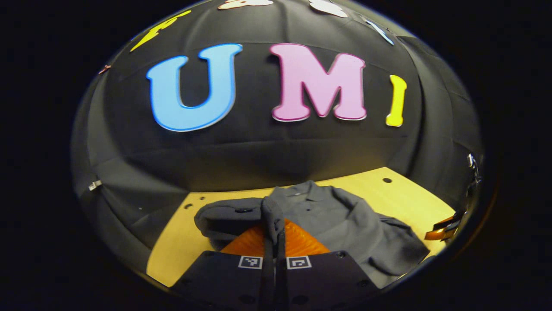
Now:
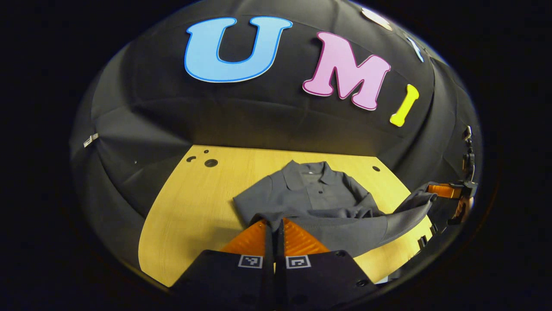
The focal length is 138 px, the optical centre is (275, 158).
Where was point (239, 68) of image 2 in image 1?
[204, 112]
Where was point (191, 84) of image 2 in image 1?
[167, 134]
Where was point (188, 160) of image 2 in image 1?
[185, 207]
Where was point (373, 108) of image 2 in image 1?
[363, 116]
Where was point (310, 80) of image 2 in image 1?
[280, 107]
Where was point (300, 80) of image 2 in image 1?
[269, 109]
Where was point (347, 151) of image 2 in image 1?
[350, 171]
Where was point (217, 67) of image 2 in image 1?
[183, 114]
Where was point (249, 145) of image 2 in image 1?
[242, 187]
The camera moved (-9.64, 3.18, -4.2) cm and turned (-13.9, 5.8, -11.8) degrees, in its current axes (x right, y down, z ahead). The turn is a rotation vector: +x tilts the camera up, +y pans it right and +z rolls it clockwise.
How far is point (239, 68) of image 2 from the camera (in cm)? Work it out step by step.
In image 1: (204, 112)
Lens distortion: too large to triangulate
Depth by eye ≈ 32.9 cm
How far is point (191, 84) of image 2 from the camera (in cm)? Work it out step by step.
In image 1: (167, 134)
Lens distortion: too large to triangulate
Depth by eye ≈ 33.4 cm
